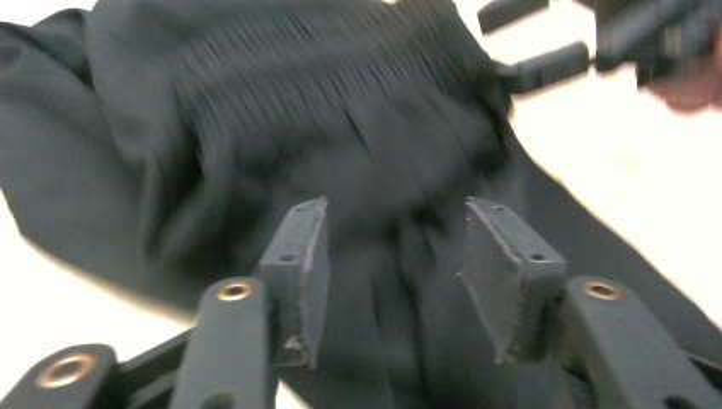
[request] Which would the camera see as farther away: the surface at (557, 106) or the black garment at pixel (256, 128)?
[reply] the surface at (557, 106)
[request] distance from camera to the surface at (240, 118)? Give it in cm.
[reply] 17.0 centimetres
[request] Where along the depth axis is the surface at (285, 133), counting from the camera? Give it in cm.
[reply] 17.6 centimetres
[request] I want to know how far the black garment at pixel (256, 128) is from the surface at (240, 118). Give it in cm.
[reply] 0.8 centimetres
